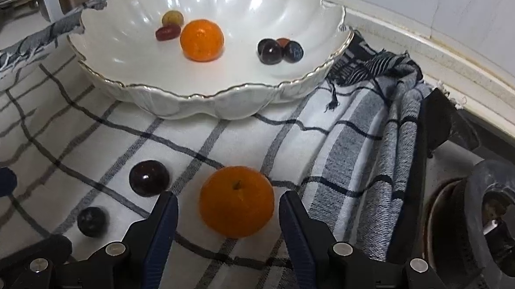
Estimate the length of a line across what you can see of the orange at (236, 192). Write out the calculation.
True span ~ 4.4 cm
Edges: (236, 165), (236, 239)
Apparent span = 239 - 165 = 74 px
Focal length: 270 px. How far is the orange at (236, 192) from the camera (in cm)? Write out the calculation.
Depth = focal length * true span / apparent span = 270 * 4.4 / 74 = 16.1 cm
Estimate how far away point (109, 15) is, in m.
0.28
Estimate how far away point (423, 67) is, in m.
0.29
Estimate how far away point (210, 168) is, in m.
0.20
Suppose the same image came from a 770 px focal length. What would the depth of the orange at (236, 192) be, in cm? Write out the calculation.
Depth = focal length * true span / apparent span = 770 * 4.4 / 74 = 45.8 cm
